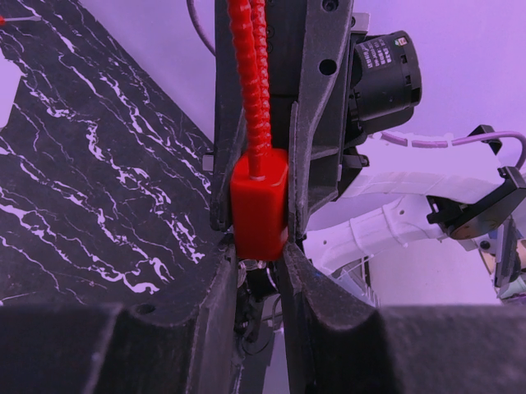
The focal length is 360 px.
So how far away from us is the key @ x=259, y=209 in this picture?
11.7 centimeters
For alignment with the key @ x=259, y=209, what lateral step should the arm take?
Right by 0.1 centimeters
